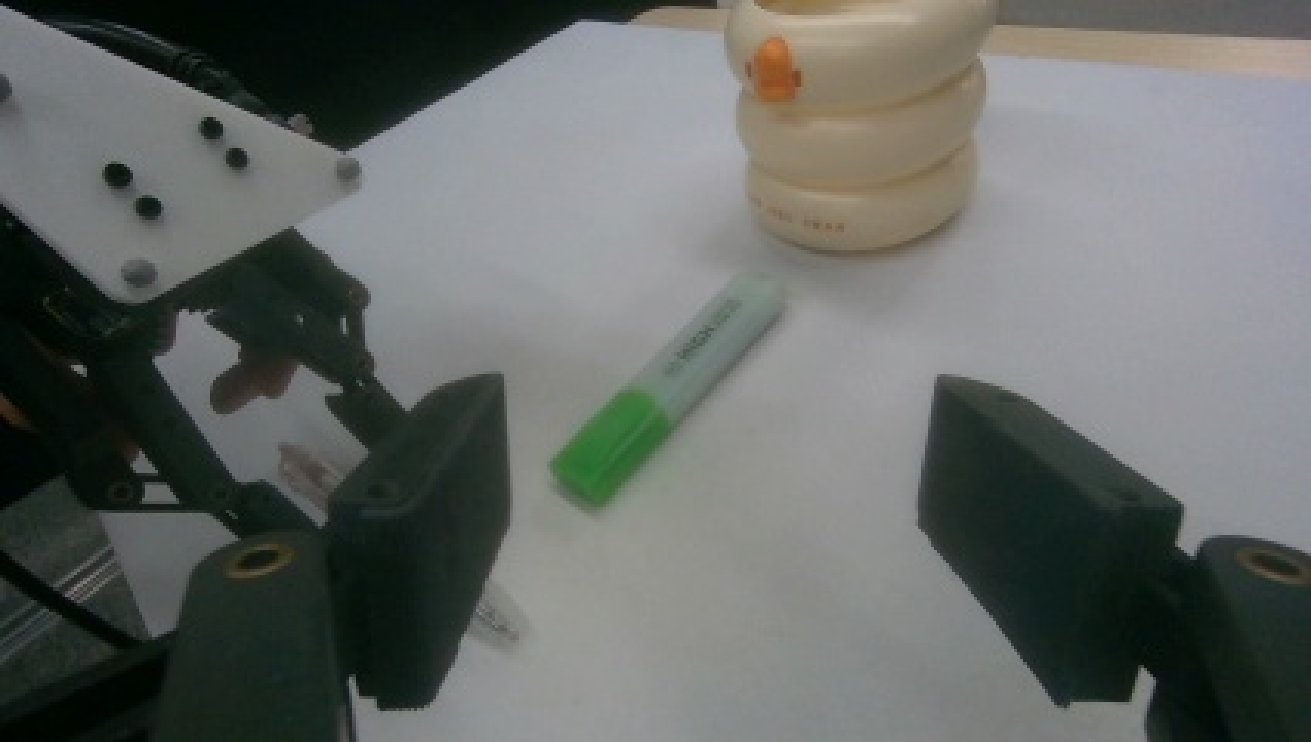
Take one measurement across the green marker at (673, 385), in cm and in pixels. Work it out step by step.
Physical size ≈ 2.2 cm
Opposite edges: (650, 364), (693, 404)
Size in the image = √((693 − 650)² + (404 − 364)²) = 59 px
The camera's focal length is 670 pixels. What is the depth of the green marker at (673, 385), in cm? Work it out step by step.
Depth = focal length × physical size / size in the image = 670 × 2.2 / 59 = 25.0 cm
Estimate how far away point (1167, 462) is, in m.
0.195
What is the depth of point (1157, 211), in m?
0.274
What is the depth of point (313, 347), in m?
0.208
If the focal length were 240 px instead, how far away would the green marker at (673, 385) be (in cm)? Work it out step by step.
Depth = focal length × physical size / size in the image = 240 × 2.2 / 59 = 8.9 cm
